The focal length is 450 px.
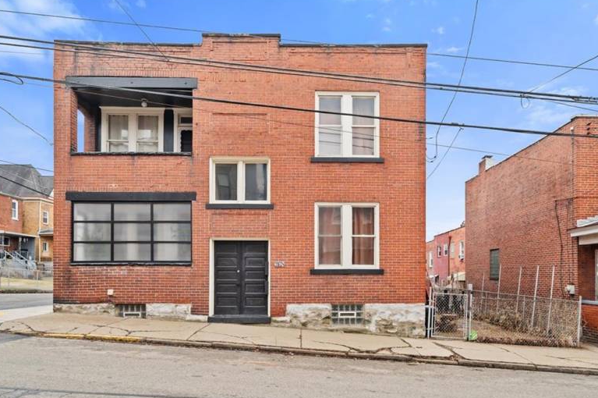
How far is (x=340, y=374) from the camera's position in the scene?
794 centimetres

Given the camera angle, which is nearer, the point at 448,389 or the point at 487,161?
the point at 448,389

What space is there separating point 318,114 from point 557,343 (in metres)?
8.93

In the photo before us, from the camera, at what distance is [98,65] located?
12.4 m

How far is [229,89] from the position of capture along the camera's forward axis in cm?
1244

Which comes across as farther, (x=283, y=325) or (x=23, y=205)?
(x=23, y=205)

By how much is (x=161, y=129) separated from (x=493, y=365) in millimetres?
10936

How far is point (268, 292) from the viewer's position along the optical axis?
12.1 meters

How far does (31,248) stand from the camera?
41187mm

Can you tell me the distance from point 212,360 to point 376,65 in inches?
343

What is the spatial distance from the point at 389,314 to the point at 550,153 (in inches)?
342

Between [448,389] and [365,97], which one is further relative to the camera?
[365,97]

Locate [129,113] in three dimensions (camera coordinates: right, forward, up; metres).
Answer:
(-5.21, 13.72, 2.62)

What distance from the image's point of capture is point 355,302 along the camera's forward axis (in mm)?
12038

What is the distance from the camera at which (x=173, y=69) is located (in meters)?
12.4

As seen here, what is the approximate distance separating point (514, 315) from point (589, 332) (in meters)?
2.36

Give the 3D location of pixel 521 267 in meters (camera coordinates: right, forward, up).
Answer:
(8.76, 17.52, -2.68)

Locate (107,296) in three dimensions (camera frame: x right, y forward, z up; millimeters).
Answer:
(-5164, 12128, -2624)

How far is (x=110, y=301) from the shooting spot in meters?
12.1

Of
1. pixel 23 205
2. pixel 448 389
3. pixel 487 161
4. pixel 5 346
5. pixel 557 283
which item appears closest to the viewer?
pixel 448 389

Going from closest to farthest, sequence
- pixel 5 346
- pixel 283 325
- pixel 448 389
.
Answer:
pixel 448 389, pixel 5 346, pixel 283 325

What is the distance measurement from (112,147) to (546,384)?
12.6 metres

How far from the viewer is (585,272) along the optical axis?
1376 cm
